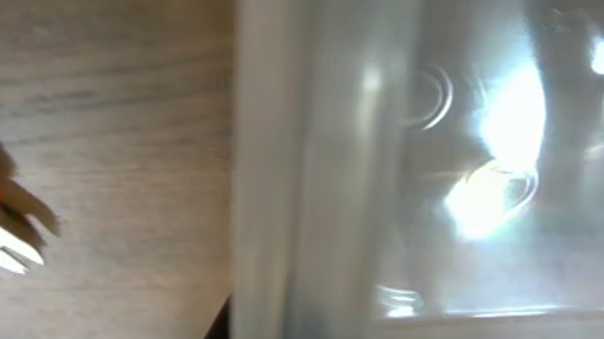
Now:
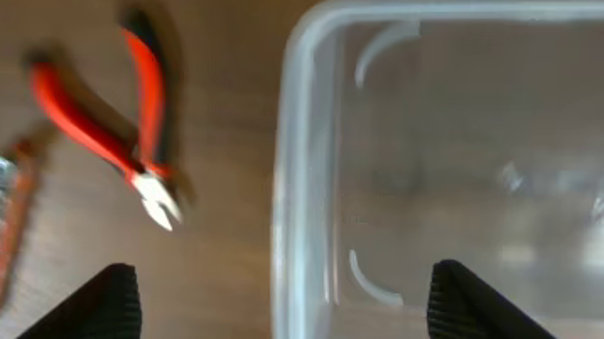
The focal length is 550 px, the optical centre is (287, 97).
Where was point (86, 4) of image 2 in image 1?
out of view
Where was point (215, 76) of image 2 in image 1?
[11, 38]
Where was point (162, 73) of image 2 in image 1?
out of view
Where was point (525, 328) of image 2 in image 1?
on the gripper
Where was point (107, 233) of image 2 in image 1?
out of view
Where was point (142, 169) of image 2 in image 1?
out of view
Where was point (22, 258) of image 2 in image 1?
out of view
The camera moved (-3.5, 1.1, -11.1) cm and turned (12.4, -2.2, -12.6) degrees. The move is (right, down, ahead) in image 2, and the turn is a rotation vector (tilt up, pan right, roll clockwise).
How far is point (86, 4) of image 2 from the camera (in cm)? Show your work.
In image 1: out of view, so can't triangulate
Depth ≈ 26.8 cm
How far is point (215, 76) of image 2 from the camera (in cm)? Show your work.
In image 1: (11, 38)
Lens distortion: small
Without the rotation = (11, 38) rotated by (-12.4, 2.2, 12.6) degrees = (46, 101)
Parallax in x = 46 - 215 = -169 px
Pixels from centre = 46 - 287 = -241 px
Depth = (focal length · move right - pixels from centre · move ahead) / parallax = (550 · (-3.5) - (-241) · (-11.1)) / (-169) = (-1925 - 2675.1) / (-169) = -4600.1 / (-169) = 27.2 cm
